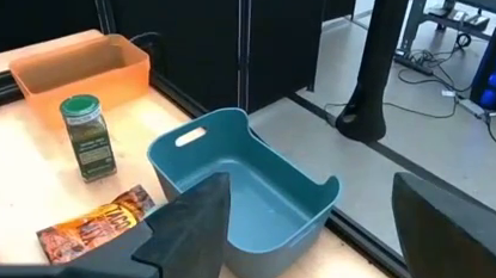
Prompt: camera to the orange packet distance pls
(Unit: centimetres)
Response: ~41.5 centimetres

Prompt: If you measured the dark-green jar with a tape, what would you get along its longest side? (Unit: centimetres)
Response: ~10.9 centimetres

